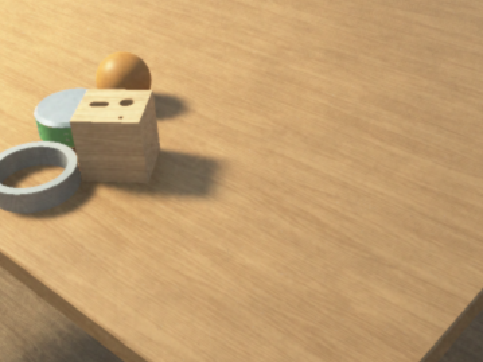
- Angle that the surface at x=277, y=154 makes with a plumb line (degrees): 90
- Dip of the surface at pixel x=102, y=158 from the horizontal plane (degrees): 90
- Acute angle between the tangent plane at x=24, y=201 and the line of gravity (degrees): 1
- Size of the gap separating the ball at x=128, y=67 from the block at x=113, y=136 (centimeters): 6.2
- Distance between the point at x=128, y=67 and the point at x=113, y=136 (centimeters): 14.5
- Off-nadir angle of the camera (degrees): 54
